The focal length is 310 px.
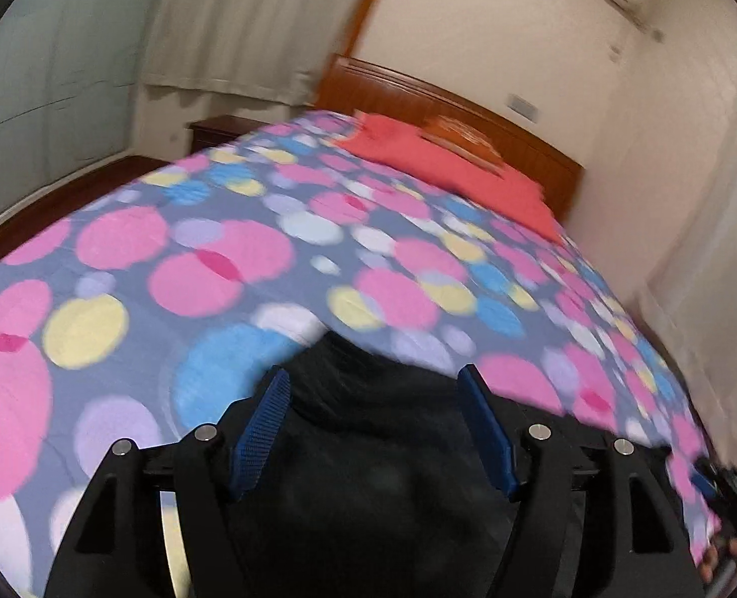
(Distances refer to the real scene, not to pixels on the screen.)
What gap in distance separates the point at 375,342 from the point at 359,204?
1.244 feet

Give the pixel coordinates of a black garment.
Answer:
(374,471)

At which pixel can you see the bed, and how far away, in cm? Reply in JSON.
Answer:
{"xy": [213, 269], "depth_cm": 33.6}

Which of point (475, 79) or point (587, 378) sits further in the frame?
point (475, 79)

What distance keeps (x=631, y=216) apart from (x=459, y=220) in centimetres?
85.3

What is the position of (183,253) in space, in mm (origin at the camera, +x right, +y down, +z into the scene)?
(-234, -56, 337)

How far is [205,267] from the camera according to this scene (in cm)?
33.4

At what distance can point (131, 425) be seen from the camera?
16.9cm

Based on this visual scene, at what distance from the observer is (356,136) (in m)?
1.13

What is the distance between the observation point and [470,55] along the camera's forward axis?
1.10m

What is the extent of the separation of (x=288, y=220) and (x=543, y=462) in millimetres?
495

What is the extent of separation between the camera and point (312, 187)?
2.073 feet

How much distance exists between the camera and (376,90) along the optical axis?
4.042ft

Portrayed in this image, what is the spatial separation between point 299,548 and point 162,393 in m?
0.16

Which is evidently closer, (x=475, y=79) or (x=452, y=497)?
(x=452, y=497)

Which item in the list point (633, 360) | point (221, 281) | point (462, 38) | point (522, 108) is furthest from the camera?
point (522, 108)

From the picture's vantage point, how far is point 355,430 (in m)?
0.25

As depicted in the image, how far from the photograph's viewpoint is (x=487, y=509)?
0.669 feet

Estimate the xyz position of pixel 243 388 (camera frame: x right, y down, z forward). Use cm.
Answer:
(-10.6, 7.6, 23.9)

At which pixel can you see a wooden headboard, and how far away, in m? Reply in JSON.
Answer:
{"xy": [474, 109], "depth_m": 1.235}
